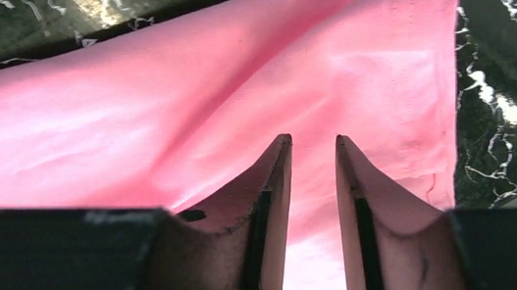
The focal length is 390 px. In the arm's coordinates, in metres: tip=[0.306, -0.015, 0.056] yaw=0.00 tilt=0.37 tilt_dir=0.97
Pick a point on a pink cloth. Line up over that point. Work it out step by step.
Pink cloth: at (148, 117)
Spot straight below the gripper: (294, 89)
Error right in the picture ≈ -0.067 m
Error up in the picture ≈ -0.006 m
Picture right, in the arm's axes = (cos(yaw), sin(yaw)) = (cos(0.00), sin(0.00)) = (1.000, 0.000)
Picture up, in the arm's axes = (-sin(yaw), cos(yaw)) = (0.000, 1.000)
Move = error right × picture right + error up × picture up = -0.067 × (1.000, 0.000) + (-0.006) × (0.000, 1.000) = (-0.067, -0.006) m
Target = tip + move = (0.306, -0.015) + (-0.067, -0.006) = (0.239, -0.021) m
Length of the move = √((-0.067)² + (-0.006)²) = 0.067 m
Lined up before the move (within 0.02 m)? 0.067 ≥ 0.02, so no
